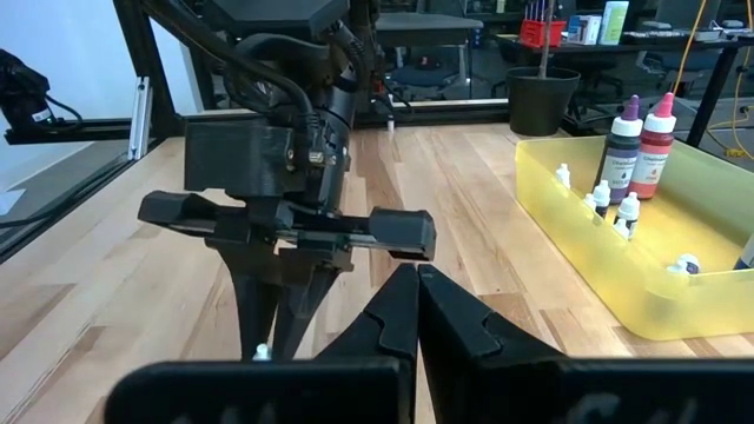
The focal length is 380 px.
How far does the arm still need to advance before the fingertips are even with the label near [650, 160]?
Answer:
About 0.327 meters.
How far apart are the jaw tips and the small bottle near [629, 205]?
Answer:
The gap is 0.345 meters.
am i left of the label near [650, 160]
Write 1 for yes and 0 for no.
Answer:
1
